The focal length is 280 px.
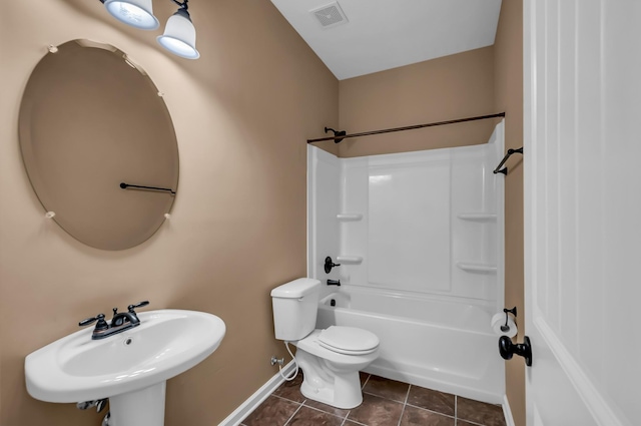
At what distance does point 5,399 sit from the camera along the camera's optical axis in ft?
2.77

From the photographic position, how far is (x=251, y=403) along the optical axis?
182 centimetres

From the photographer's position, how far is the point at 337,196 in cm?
310

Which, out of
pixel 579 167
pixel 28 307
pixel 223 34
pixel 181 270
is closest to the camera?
pixel 579 167

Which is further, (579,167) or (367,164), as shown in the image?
(367,164)

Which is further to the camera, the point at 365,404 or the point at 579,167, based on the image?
the point at 365,404

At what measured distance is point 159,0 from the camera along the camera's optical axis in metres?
1.30

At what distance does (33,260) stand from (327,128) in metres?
2.47

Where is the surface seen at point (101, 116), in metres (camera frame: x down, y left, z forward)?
(-0.38, 0.87, 1.11)

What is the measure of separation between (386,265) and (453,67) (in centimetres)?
209

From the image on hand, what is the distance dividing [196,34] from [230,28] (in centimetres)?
29

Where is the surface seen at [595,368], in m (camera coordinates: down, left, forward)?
(0.22, -0.39, 0.39)

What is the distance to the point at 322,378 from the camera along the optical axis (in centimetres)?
200

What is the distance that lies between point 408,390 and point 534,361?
164 centimetres

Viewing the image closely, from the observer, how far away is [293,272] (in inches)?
91.0

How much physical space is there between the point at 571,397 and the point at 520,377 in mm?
1215

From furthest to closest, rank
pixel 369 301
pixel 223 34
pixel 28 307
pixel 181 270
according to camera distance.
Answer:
pixel 369 301 > pixel 223 34 > pixel 181 270 > pixel 28 307

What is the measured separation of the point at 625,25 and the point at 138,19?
142 cm

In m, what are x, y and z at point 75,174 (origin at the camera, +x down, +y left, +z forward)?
(-0.14, 0.90, 1.03)

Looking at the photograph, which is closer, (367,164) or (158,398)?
(158,398)

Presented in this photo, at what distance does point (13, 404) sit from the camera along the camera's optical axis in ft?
2.82

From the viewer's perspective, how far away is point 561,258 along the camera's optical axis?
20.8 inches

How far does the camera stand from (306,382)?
2.02 metres
